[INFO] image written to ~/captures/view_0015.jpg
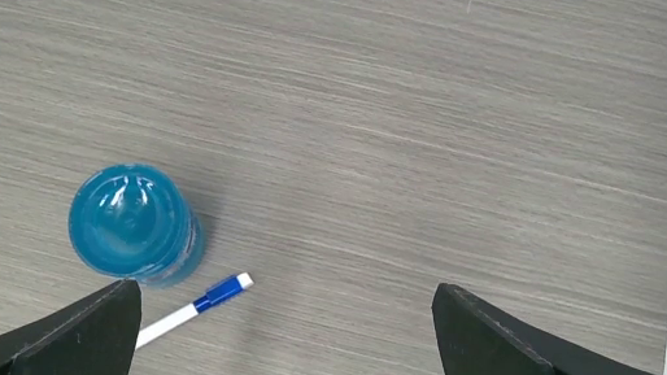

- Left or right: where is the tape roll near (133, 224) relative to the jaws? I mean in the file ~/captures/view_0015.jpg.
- left
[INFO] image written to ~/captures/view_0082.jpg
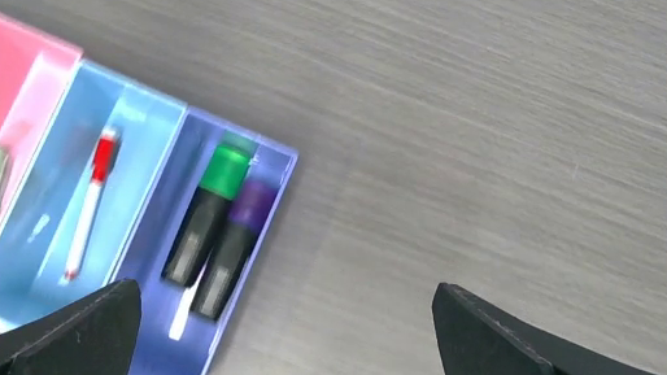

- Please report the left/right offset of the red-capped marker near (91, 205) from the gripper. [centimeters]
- left: 14.4cm
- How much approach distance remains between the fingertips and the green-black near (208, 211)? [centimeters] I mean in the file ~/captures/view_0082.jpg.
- around 15.7cm
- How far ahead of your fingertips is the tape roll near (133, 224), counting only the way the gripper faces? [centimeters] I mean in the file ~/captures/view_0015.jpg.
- around 9.3cm
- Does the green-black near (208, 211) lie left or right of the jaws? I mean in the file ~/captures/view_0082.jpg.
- left
